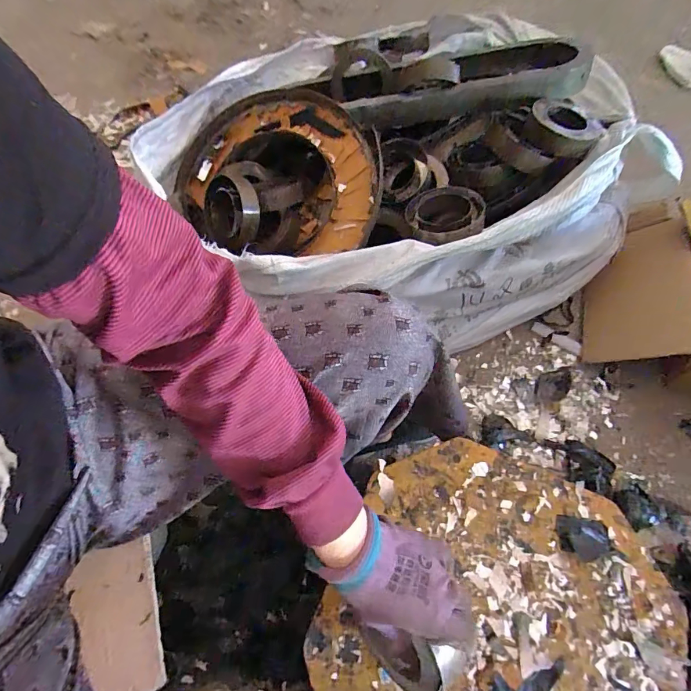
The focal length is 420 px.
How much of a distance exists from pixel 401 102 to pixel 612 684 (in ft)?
2.77

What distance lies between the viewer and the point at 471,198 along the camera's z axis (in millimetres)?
649

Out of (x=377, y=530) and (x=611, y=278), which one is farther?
(x=611, y=278)

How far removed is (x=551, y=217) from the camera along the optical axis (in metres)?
0.62

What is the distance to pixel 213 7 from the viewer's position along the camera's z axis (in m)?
1.58

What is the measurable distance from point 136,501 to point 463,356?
0.69 m

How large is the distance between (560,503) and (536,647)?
0.495ft

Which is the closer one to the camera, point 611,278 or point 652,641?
point 652,641

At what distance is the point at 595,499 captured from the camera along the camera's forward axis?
49.5 cm

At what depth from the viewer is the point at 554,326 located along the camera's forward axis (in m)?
0.92

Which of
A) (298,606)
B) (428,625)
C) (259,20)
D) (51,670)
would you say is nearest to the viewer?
(428,625)

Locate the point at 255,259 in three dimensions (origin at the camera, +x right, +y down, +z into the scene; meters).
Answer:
(-0.117, -0.112, 0.541)

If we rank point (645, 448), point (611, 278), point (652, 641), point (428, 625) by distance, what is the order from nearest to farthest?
point (428, 625)
point (652, 641)
point (645, 448)
point (611, 278)

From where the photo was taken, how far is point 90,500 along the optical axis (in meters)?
0.37

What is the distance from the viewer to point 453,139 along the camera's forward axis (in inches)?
29.26

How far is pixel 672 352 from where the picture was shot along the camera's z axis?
785 mm

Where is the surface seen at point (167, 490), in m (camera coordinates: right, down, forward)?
(-0.172, 0.141, 0.402)

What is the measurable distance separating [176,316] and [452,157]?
0.66m

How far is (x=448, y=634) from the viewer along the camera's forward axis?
318 mm

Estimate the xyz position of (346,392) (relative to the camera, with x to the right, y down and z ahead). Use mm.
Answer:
(1, 39, 343)

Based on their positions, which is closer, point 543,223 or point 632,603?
point 632,603

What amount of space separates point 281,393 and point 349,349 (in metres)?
0.07

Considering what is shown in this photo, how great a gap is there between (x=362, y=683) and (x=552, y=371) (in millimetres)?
691
